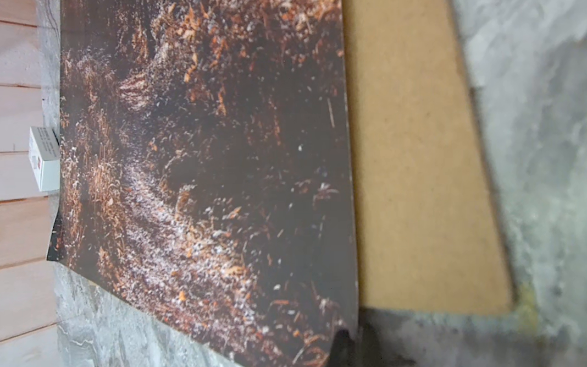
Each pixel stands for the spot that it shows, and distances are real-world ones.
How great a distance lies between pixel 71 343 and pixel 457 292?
0.388m

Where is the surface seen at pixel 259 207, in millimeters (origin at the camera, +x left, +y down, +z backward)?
(10, 7, -126)

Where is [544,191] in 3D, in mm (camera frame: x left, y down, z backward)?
(-45, 2, -61)

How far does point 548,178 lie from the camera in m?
0.060

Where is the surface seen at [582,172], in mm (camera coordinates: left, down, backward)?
(-49, -1, -56)

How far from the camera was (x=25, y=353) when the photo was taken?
48.1 cm

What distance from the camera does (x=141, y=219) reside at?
209mm

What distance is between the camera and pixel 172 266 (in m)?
0.185

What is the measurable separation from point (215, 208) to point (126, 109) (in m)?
0.097

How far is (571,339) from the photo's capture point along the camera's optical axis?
0.201 feet

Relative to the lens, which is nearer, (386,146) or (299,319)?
(386,146)

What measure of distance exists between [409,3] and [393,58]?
1.2cm

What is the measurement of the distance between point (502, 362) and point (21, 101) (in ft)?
1.766

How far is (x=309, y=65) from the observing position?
10.1cm

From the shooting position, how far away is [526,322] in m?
0.067

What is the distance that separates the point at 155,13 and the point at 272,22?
89mm

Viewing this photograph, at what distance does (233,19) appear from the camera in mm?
125

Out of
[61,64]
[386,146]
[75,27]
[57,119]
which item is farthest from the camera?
[57,119]

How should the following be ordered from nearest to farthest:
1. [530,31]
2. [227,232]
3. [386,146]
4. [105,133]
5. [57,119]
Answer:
[530,31] → [386,146] → [227,232] → [105,133] → [57,119]

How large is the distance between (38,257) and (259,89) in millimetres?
465

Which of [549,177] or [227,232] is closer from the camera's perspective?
[549,177]

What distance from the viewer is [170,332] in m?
0.202

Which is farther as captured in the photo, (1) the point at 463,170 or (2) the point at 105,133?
(2) the point at 105,133
